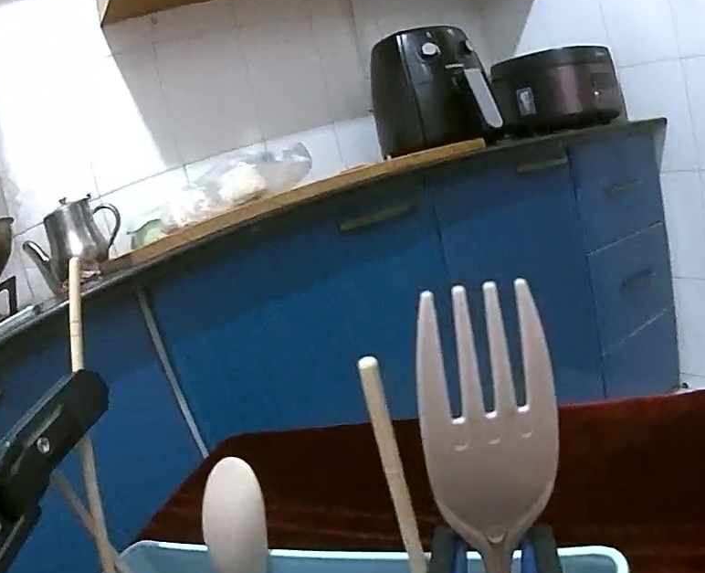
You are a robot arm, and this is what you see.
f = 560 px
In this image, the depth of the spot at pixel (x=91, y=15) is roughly 1035 mm.
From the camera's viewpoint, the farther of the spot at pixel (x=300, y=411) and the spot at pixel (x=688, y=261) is the spot at pixel (x=688, y=261).
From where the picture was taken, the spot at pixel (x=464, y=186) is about 922 mm away.
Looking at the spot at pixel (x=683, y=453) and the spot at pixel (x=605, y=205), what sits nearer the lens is the spot at pixel (x=683, y=453).
